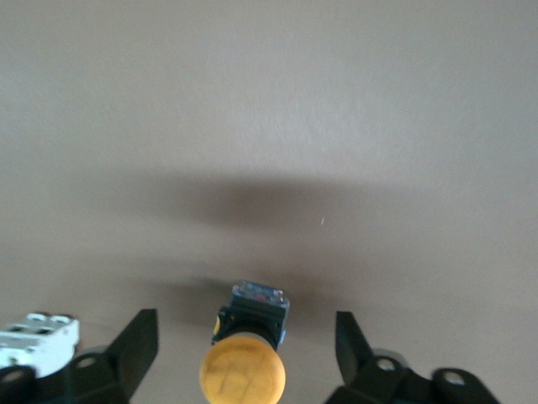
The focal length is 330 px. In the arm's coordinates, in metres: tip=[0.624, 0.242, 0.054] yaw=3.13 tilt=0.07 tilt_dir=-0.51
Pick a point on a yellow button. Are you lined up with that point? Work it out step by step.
Yellow button: at (248, 356)
Spot straight below the gripper: (249, 321)
Gap right in the picture ≈ 0.002 m
Gap up in the picture ≈ -0.006 m
Picture right, in the arm's axes = (cos(yaw), sin(yaw)) = (cos(3.13), sin(3.13)) = (-1.000, 0.012)
Picture up, in the arm's axes = (-sin(yaw), cos(yaw)) = (-0.012, -1.000)
Move = gap right × picture right + gap up × picture up = 0.002 × (-1.000, 0.012) + (-0.006) × (-0.012, -1.000) = (-0.002, 0.006) m
New position = tip + move = (0.624, 0.242) + (-0.002, 0.006) = (0.622, 0.248) m
Length of the move = √((-0.002)² + 0.006²) = 0.006 m
Lined up (within 0.02 m)? 0.006 < 0.02, so yes
